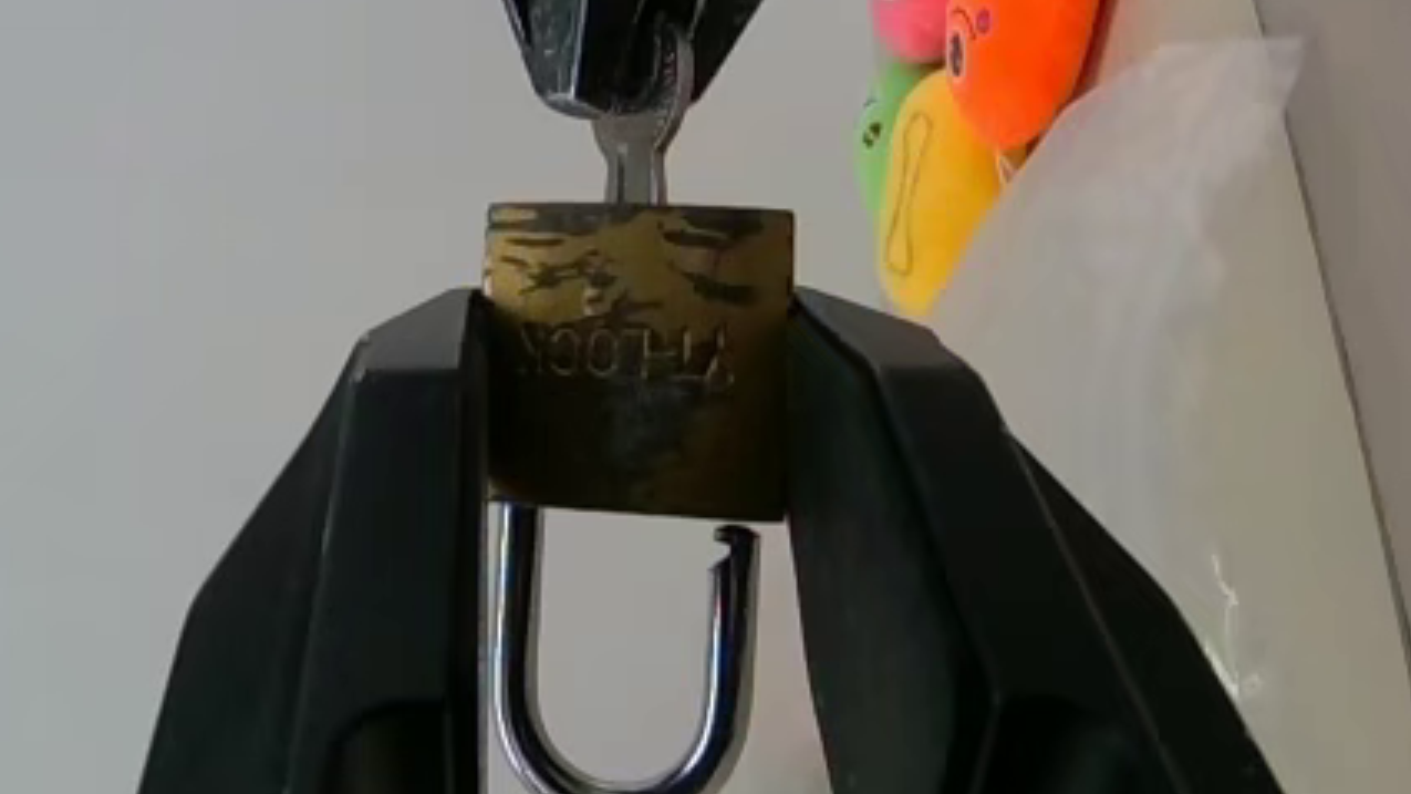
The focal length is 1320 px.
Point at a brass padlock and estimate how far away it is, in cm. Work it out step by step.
Position in the image: (635, 313)
Edge pixels: (628, 510), (641, 208)
Size in pixels = √((641 − 628)² + (510 − 208)²) = 302 px
Physical size ≈ 2.3 cm
Depth = focal length × physical size / size in pixels = 1320 × 2.3 / 302 = 10.1 cm
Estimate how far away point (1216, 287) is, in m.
0.273
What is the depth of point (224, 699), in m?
0.065
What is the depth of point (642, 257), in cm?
10.1
